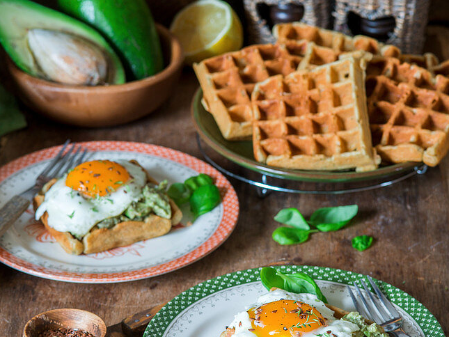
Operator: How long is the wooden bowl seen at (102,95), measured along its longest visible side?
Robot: 14 centimeters
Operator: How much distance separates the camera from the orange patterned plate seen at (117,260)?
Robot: 80 centimeters
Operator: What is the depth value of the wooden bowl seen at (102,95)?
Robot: 95 centimeters
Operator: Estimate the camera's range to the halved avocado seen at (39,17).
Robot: 98 centimeters
